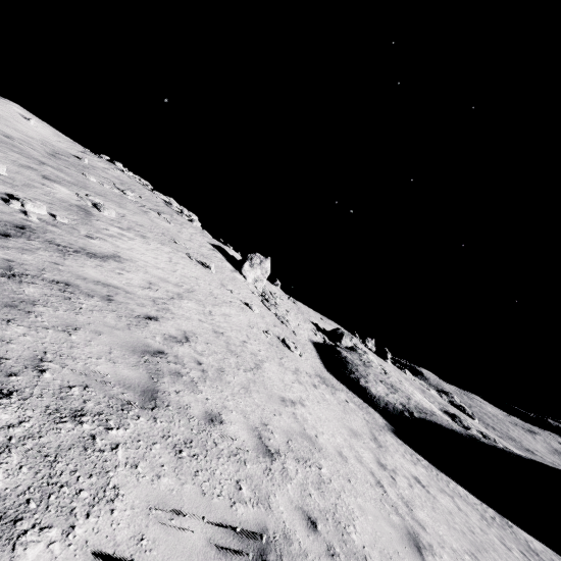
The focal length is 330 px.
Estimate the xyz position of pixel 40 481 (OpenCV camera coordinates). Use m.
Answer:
(-1.86, 1.56, 2.49)

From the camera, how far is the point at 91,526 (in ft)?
7.92

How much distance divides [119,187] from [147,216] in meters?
7.51

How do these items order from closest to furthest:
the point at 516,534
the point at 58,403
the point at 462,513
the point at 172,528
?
the point at 172,528 → the point at 58,403 → the point at 462,513 → the point at 516,534

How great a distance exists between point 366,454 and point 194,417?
690 cm

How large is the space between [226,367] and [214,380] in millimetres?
1501

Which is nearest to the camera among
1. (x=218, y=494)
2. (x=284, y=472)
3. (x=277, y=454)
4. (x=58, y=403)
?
(x=58, y=403)

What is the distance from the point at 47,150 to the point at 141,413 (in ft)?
99.7

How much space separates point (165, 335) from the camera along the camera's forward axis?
7.86 meters

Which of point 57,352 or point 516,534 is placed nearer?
point 57,352

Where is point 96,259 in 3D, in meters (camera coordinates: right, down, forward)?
(-6.20, -0.68, 10.88)

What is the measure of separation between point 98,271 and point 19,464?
27.4 ft

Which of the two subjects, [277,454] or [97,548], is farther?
[277,454]

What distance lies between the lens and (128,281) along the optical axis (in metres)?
10.9

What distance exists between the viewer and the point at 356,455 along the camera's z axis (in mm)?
8856

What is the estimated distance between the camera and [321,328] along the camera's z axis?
137ft

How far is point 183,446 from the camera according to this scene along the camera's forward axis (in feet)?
13.4

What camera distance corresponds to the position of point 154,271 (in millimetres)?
14503

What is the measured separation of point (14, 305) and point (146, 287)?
6796 millimetres

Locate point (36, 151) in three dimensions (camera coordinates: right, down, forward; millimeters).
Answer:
(-16573, -8702, 21876)

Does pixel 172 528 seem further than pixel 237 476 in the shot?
No

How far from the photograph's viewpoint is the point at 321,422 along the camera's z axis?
9603mm

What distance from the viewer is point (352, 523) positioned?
16.2 feet
